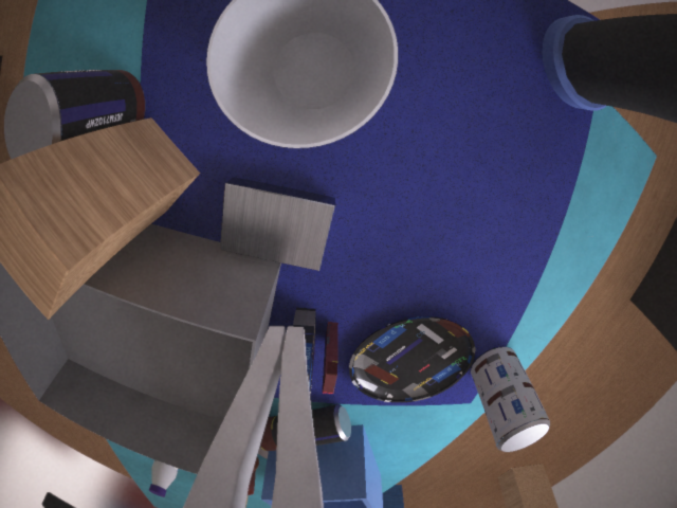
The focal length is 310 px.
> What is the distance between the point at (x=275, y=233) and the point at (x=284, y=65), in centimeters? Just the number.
13.5
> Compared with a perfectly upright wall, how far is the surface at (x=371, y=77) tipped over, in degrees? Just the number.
11
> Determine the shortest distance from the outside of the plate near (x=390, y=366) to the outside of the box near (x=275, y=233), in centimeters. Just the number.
9.7
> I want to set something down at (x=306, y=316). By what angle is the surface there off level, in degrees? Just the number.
90
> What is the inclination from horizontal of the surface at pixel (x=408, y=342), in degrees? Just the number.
0
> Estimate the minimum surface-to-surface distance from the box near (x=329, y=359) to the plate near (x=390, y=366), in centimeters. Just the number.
2.2
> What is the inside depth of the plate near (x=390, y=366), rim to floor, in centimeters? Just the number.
1.0
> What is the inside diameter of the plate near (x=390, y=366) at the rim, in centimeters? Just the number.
14.5
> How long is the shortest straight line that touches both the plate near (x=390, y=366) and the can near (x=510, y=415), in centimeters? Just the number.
0.9
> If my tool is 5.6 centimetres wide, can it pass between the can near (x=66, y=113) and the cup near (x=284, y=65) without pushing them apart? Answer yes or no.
yes
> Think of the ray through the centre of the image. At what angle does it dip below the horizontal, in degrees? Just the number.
61
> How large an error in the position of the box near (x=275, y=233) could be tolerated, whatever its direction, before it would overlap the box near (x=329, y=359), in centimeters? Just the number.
7.5
